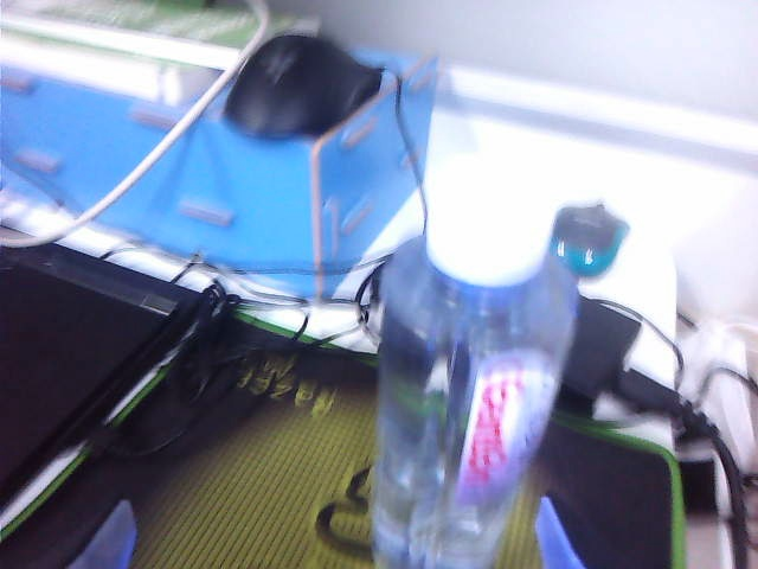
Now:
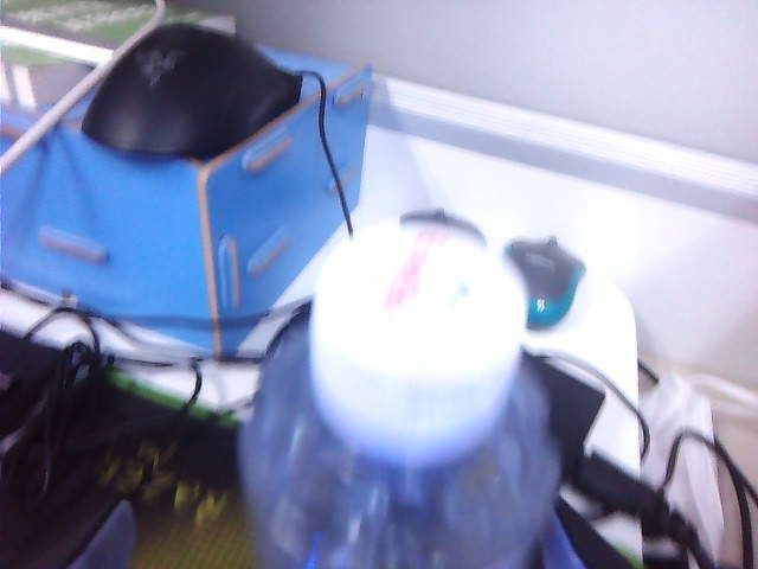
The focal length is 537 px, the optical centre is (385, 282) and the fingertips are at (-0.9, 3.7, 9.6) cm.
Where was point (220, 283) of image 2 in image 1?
[323, 238]
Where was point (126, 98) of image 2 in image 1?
[255, 93]
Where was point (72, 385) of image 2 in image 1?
[212, 317]
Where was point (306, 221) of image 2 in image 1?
[384, 189]
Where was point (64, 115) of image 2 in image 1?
[206, 108]
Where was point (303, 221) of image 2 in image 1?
[382, 189]
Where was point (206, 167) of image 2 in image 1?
[318, 143]
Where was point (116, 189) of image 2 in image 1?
[243, 165]
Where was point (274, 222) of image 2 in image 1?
[360, 190]
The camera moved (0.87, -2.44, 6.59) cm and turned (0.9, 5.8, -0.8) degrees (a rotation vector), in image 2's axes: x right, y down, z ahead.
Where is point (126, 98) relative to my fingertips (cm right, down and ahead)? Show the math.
Same point in image 1: (255, 93)
Lens distortion: small
Corrected for the turn = (255, 93) rotated by (-0.9, -5.8, 0.8) degrees = (199, 95)
Shift in x = 199 - 126 = 73 px
Pixels from centre = 199 - 385 = -186 px
Depth = (focal length * move right - pixels from centre * move ahead) / shift = (537 * 0.87 - (-186) * 6.59) / 73 = (467.19 - (-1225.74)) / 73 = 1692.93 / 73 = 23.2 cm
Right of the camera = (x - centre x) * depth / focal length = (126 - 385) * 23.2 / 537 = -11.2 cm
Down from the camera = (y - centre y) * depth / focal length = (98 - 282) * 23.2 / 537 = -7.9 cm
Offset = (right, down, depth) - fingertips = (-11.2, -7.9, 23.2) - (-0.9, 3.7, 9.6) = (-10.3, -11.6, 13.6) cm
Between the fingers? no
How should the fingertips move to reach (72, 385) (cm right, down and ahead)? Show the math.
Same point in image 1: (212, 317)
Lens distortion: small
Corrected for the turn = (212, 317) rotated by (-0.9, -5.8, 0.8) degrees = (149, 324)
Shift in x = 149 - 72 = 77 px
Pixels from centre = 149 - 385 = -236 px
Depth = (focal length * move right - pixels from centre * move ahead) / shift = (537 * 0.87 - (-236) * 6.59) / 77 = (467.19 - (-1555.24)) / 77 = 2022.43 / 77 = 26.3 cm
Right of the camera = (x - centre x) * depth / focal length = (72 - 385) * 26.3 / 537 = -15.3 cm
Down from the camera = (y - centre y) * depth / focal length = (385 - 282) * 26.3 / 537 = 5.0 cm
Offset = (right, down, depth) - fingertips = (-15.3, 5.0, 26.3) - (-0.9, 3.7, 9.6) = (-14.4, 1.3, 16.7) cm
Between the fingers? no
